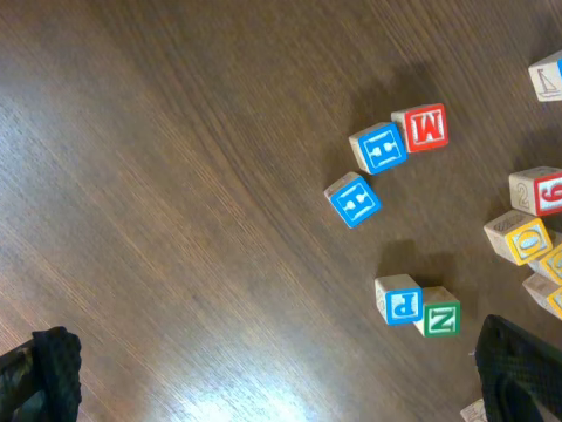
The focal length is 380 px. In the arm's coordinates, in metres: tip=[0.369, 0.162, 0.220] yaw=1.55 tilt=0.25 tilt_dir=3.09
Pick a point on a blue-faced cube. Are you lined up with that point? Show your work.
Blue-faced cube: pixel (353, 198)
Spot straight below the gripper: (263, 195)
Error right in the image ≈ 0.068 m
Error up in the image ≈ 0.002 m
Image right, in the arm's axes = (cos(yaw), sin(yaw)) = (cos(1.55), sin(1.55)) = (0.021, 1.000)
Image up, in the arm's axes = (-sin(yaw), cos(yaw)) = (-1.000, 0.021)
Move = error right × image right + error up × image up = 0.068 × (0.021, 1.000) + 0.002 × (-1.000, 0.021) = (-0.001, 0.068) m
Target = tip + move = (0.369, 0.162) + (-0.001, 0.068) = (0.368, 0.230) m
Length of the move = √((-0.001)² + 0.068²) = 0.068 m
Lined up (within 0.02 m)? 0.068 ≥ 0.02, so no
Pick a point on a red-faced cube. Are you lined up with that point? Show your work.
Red-faced cube: pixel (420, 121)
Spot straight below the gripper: (263, 195)
Error right in the image ≈ 0.115 m
Error up in the image ≈ 0.060 m
Image right, in the arm's axes = (cos(yaw), sin(yaw)) = (cos(1.55), sin(1.55)) = (0.021, 1.000)
Image up, in the arm's axes = (-sin(yaw), cos(yaw)) = (-1.000, 0.021)
Move = error right × image right + error up × image up = 0.115 × (0.021, 1.000) + 0.060 × (-1.000, 0.021) = (-0.058, 0.116) m
Target = tip + move = (0.369, 0.162) + (-0.058, 0.116) = (0.311, 0.278) m
Length of the move = √((-0.058)² + 0.116²) = 0.130 m
Lined up (within 0.02 m)? 0.130 ≥ 0.02, so no
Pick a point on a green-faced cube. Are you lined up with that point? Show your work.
Green-faced cube: pixel (438, 324)
Spot straight below the gripper: (263, 195)
Error right in the image ≈ 0.146 m
Error up in the image ≈ -0.102 m
Image right, in the arm's axes = (cos(yaw), sin(yaw)) = (cos(1.55), sin(1.55)) = (0.021, 1.000)
Image up, in the arm's axes = (-sin(yaw), cos(yaw)) = (-1.000, 0.021)
Move = error right × image right + error up × image up = 0.146 × (0.021, 1.000) + (-0.102) × (-1.000, 0.021) = (0.105, 0.144) m
Target = tip + move = (0.369, 0.162) + (0.105, 0.144) = (0.474, 0.306) m
Length of the move = √(0.105² + 0.144²) = 0.178 m
Lined up (within 0.02 m)? 0.178 ≥ 0.02, so no
